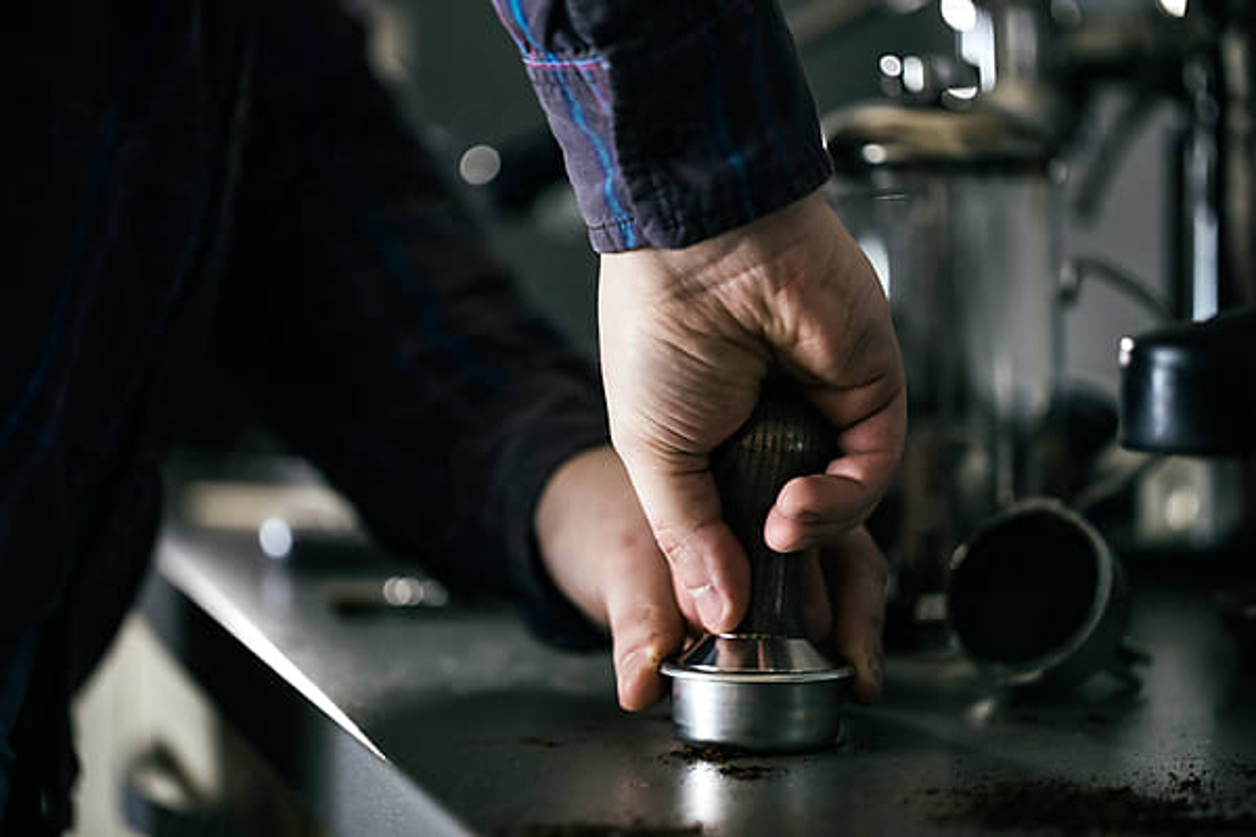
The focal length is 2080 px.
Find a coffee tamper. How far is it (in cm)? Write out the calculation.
Position in the image: (771, 635)
Edges: (754, 748), (775, 379)
Size in the image = √((775 − 754)² + (748 − 379)²) = 370 px
Actual size ≈ 12.5 cm
Depth = focal length × actual size / size in the image = 2080 × 12.5 / 370 = 70.3 cm
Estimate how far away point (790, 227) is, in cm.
63.6
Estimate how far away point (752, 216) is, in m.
0.63
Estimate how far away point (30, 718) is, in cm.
91.4
